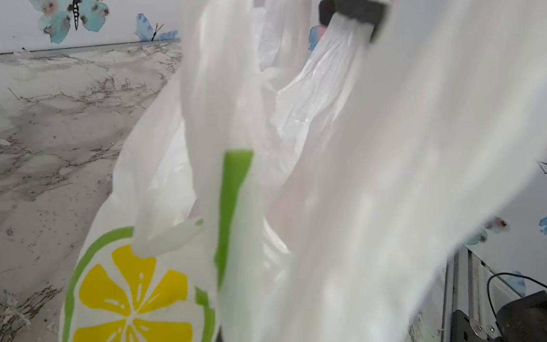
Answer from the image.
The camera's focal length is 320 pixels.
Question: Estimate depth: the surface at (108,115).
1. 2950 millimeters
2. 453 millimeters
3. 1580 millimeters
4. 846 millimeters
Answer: 2.

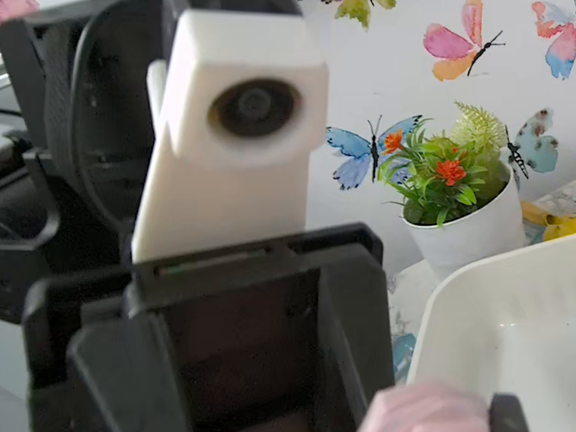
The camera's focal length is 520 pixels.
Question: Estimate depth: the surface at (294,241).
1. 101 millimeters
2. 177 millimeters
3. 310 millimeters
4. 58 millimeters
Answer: 2.

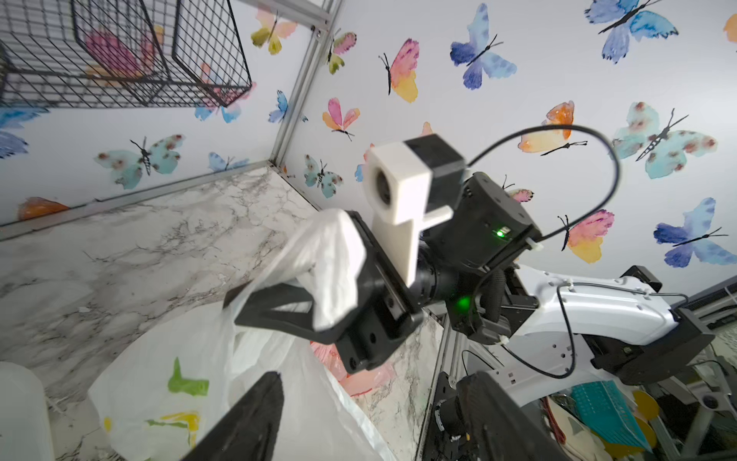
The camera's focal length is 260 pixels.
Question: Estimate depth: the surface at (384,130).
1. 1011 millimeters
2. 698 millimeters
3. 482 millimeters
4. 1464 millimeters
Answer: 2.

